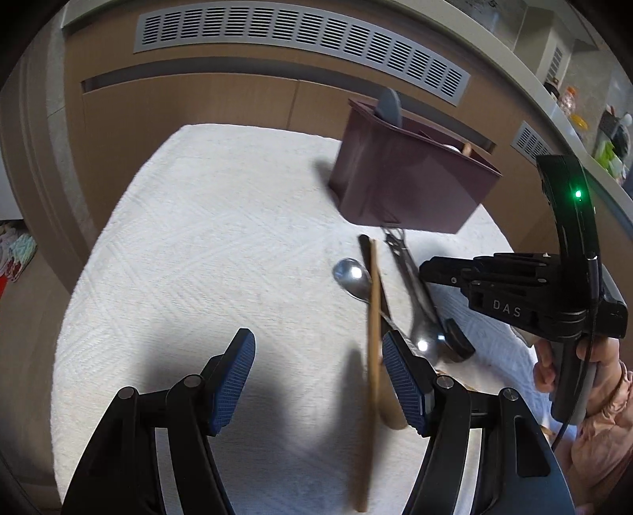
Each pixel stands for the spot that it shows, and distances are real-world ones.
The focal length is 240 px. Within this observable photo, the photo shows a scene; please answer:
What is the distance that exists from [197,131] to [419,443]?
43.8 cm

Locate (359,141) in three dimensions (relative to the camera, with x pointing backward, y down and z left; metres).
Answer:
(-0.194, -0.112, -0.037)

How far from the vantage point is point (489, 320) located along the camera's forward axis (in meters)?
0.201

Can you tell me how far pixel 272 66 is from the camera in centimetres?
28.2

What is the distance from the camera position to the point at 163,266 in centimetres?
15.0

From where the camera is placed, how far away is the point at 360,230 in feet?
0.756

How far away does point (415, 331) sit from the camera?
0.170m

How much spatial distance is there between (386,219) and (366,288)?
93 mm

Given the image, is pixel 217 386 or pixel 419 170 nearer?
pixel 217 386

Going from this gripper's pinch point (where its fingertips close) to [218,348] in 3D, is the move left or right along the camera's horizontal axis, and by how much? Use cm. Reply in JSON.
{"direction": "left", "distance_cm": 5.7}

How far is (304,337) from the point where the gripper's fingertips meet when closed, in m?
0.021

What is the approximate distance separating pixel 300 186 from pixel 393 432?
239 mm

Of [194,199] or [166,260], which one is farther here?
[194,199]

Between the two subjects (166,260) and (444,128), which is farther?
(444,128)

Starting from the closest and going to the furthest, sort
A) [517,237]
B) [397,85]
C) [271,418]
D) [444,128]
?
[271,418] → [397,85] → [444,128] → [517,237]

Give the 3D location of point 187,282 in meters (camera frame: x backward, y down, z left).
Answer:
(-0.148, 0.010, 0.088)

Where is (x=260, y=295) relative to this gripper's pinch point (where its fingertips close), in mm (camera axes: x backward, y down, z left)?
(-28, -17, 37)

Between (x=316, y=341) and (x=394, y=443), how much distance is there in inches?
3.28

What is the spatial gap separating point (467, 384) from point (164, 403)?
7.76 inches

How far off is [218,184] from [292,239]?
0.103 m

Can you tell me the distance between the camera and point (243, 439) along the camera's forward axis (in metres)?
0.100

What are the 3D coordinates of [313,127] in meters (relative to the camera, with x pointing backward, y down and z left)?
(-0.372, -0.243, 0.008)

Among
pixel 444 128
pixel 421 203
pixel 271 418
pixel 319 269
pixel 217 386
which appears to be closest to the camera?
pixel 217 386

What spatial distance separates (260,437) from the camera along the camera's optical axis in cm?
10.3

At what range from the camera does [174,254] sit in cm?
15.9

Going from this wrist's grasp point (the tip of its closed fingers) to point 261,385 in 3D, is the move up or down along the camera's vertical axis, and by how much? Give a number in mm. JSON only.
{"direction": "down", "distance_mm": 30}

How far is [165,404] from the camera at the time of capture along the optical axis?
0.199 ft
